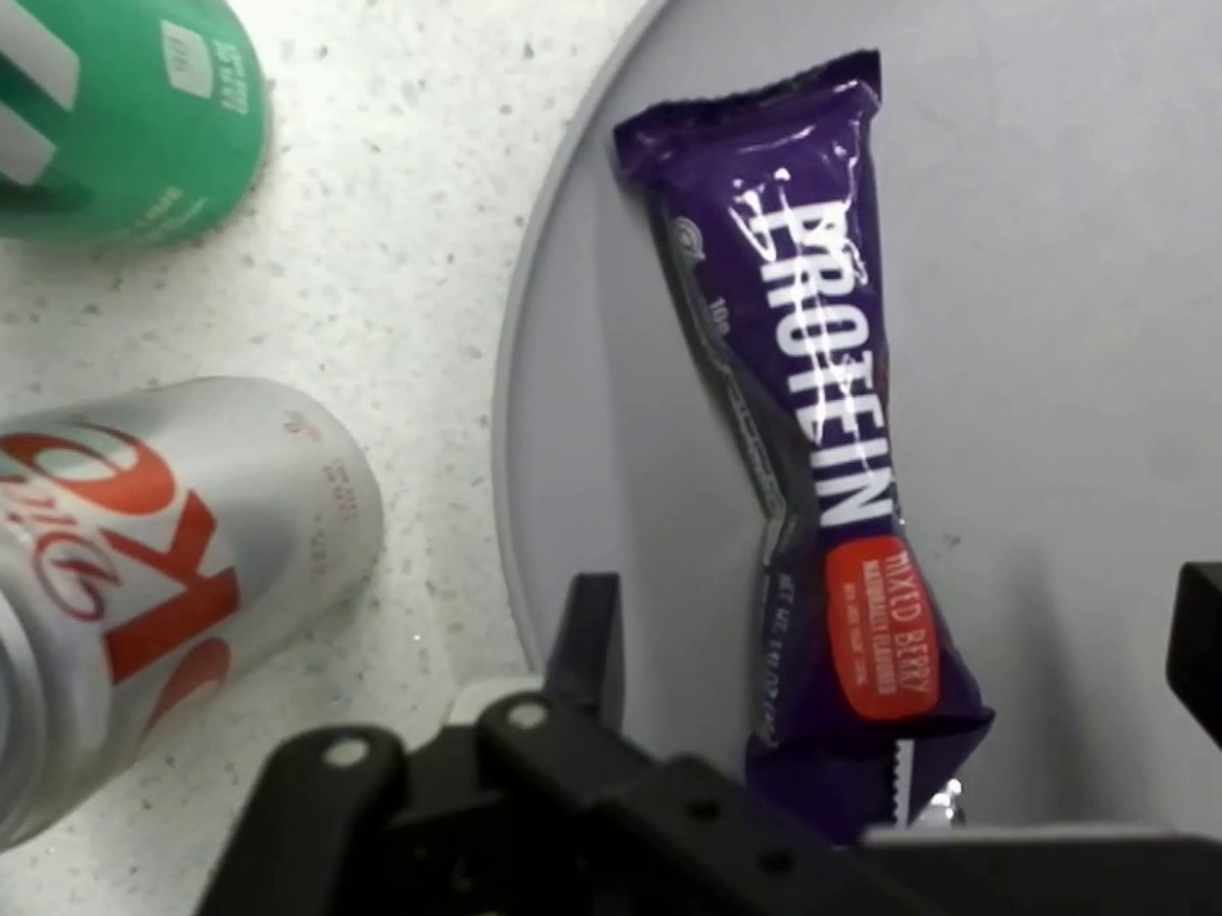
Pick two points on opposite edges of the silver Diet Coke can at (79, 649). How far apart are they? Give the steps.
True span ≈ 5.5 cm
Edges: (31, 414), (107, 780)
Span in the image = sqrt((107 - 31)^2 + (780 - 414)^2) = 374 px
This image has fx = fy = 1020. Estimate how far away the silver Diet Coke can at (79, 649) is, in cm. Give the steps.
Depth = focal length * true span / span in the image = 1020 * 5.5 / 374 = 15.0 cm
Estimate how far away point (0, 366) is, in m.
0.225
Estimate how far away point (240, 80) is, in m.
0.192
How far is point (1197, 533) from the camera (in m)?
0.204
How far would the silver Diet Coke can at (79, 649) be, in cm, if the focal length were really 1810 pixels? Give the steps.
Depth = focal length * true span / span in the image = 1810 * 5.5 / 374 = 26.6 cm
